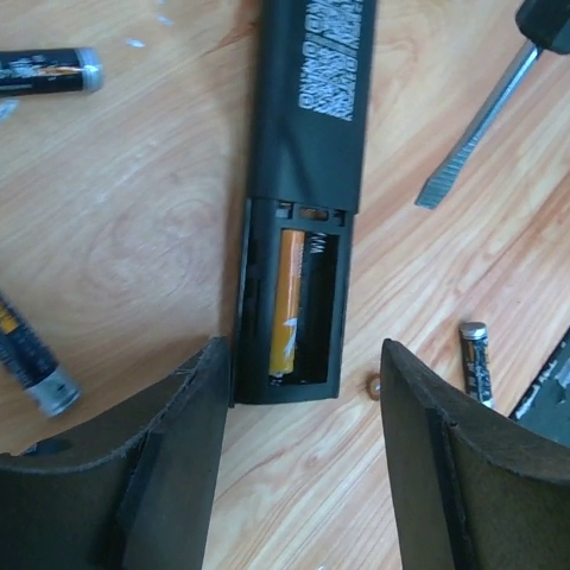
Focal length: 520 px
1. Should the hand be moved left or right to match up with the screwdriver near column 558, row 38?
Looks like right.
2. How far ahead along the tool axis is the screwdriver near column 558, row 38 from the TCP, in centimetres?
1.3 centimetres.
